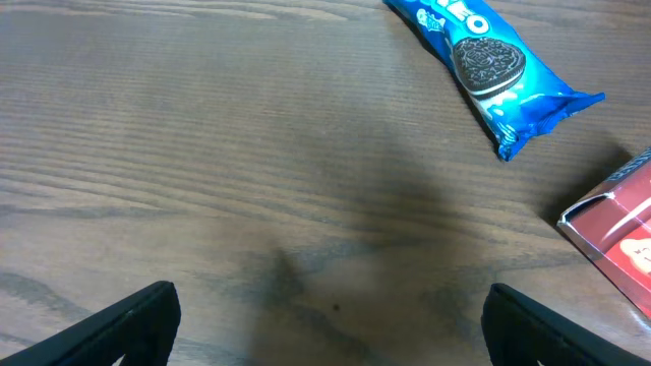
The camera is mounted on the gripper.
Question: Which has less clearance from the photo's top edge, the blue Oreo packet near (523, 100) or the red packet near (604, 224)?
Answer: the blue Oreo packet

Question: A graduated filter darkens the photo progressively toward its top edge. Which of the red packet near (604, 224) or the blue Oreo packet near (523, 100) gets darkened more?
Answer: the blue Oreo packet

Question: If this photo were flipped horizontally, which side would the red packet near (604, 224) be on, left or right?
Answer: left

Question: Suppose the red packet near (604, 224) gets flicked horizontally so it crosses the whole picture before leaving. Does it go right or left?
Answer: left

Question: When the gripper slides sideways to push the blue Oreo packet near (523, 100), which side of the gripper leads, right or left, from the camera's view?
Answer: right

